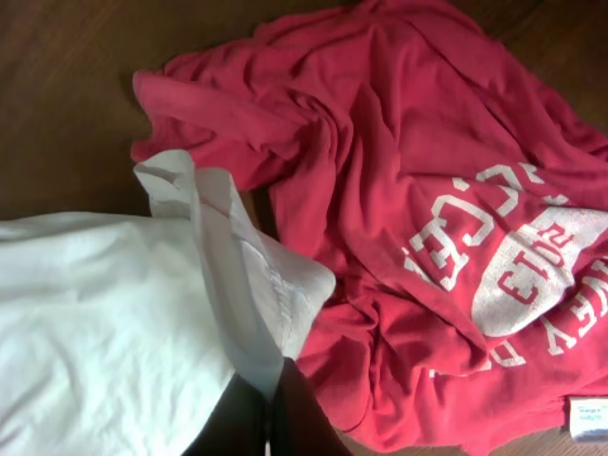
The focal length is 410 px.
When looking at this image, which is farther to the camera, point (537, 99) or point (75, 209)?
point (75, 209)

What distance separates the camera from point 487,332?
334 millimetres

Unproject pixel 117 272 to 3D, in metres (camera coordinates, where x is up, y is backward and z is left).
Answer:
(-0.036, -0.311, 0.147)

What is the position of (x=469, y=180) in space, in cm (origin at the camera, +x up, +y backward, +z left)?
(3.7, -32.9, -12.7)

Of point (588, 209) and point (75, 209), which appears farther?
point (75, 209)

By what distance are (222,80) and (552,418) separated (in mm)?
374

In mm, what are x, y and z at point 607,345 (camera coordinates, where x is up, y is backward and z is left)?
(-90, -335, -231)

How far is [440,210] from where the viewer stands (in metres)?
0.339

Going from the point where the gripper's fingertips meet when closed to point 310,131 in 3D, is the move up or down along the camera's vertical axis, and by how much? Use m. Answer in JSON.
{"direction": "up", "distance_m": 0.111}

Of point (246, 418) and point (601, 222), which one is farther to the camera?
point (601, 222)

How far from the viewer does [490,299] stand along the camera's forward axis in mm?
342

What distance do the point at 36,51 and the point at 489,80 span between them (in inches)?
15.37

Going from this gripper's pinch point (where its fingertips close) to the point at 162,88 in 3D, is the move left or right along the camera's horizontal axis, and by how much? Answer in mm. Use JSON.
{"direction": "left", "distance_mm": 104}

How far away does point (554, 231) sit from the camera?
329mm

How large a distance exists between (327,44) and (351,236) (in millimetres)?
149

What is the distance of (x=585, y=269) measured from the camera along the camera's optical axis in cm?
33.6

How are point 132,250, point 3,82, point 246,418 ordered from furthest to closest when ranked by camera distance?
point 3,82 → point 132,250 → point 246,418

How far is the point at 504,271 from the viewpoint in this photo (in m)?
0.341

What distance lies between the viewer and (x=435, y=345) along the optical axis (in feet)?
0.994

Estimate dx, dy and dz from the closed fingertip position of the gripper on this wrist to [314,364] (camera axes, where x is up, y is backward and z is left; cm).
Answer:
(-7.9, -24.9, -1.7)

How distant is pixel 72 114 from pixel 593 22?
0.433m

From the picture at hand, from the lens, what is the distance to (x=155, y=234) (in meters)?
0.306

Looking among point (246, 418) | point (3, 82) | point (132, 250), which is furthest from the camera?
point (3, 82)

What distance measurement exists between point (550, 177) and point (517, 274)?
3.04 inches

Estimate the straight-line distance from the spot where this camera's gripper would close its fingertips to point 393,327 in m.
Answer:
0.240

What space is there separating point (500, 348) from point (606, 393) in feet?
0.286

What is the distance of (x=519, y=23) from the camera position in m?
0.330
